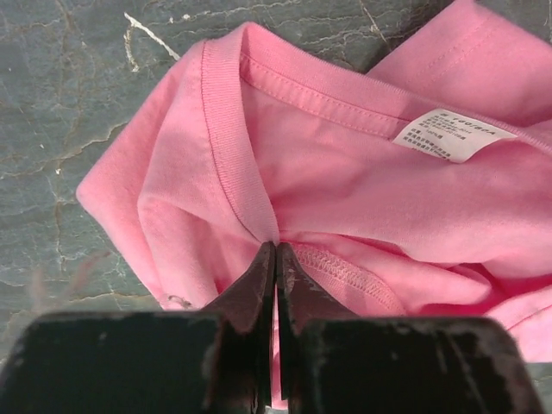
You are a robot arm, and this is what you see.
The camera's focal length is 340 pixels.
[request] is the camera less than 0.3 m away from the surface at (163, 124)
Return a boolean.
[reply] True
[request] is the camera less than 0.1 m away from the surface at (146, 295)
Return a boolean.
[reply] False
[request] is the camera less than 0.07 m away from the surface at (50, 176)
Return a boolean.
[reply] False
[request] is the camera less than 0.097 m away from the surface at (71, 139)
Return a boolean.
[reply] False
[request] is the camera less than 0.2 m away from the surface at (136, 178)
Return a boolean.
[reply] True
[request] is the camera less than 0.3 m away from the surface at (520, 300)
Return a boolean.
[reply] True
